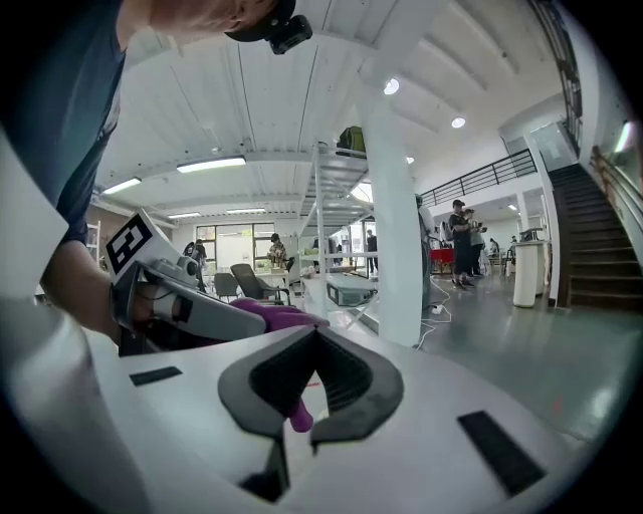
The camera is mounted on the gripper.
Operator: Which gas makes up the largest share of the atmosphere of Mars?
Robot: Carbon dioxide
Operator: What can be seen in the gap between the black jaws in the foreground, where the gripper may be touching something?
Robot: Part of a purple item
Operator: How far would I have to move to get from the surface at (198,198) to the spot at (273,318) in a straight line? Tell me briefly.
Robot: 16.9 ft or so.
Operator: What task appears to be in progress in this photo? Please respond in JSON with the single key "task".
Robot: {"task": "handling a purple item at a white surface with hand-held grippers"}
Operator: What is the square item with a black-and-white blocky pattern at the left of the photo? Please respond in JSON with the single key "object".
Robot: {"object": "fiducial marker"}
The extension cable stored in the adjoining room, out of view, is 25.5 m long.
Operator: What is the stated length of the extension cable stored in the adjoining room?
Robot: 25.5 m
